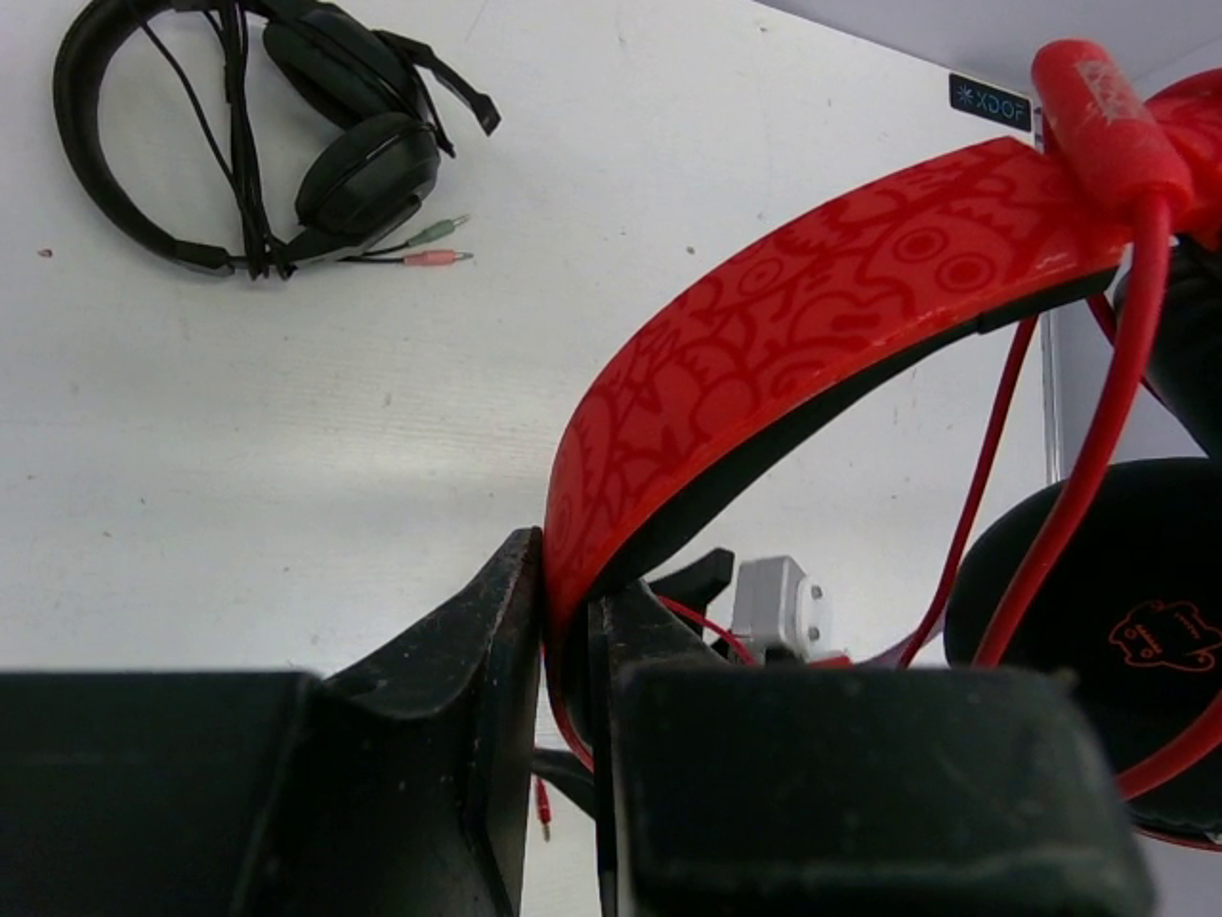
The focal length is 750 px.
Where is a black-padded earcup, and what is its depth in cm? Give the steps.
Position in the image: (371, 180)
Endpoints: (320, 230), (423, 127)
Apparent size = √((423 - 320)² + (230 - 127)²) = 146 px
True size ≈ 8.2 cm
Depth = focal length × true size / apparent size = 750 × 8.2 / 146 = 42.1 cm
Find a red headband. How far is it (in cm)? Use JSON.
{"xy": [982, 237], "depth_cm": 8.5}
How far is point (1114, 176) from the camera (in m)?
0.079
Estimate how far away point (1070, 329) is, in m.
0.752
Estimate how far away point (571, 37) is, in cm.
53.7
